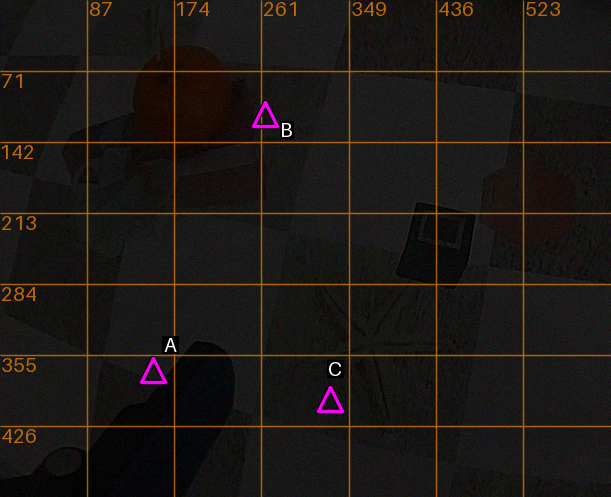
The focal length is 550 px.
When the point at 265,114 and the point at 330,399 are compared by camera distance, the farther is the point at 265,114.
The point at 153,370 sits 190 mm from the camera.
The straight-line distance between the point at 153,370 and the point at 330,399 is 67 mm.
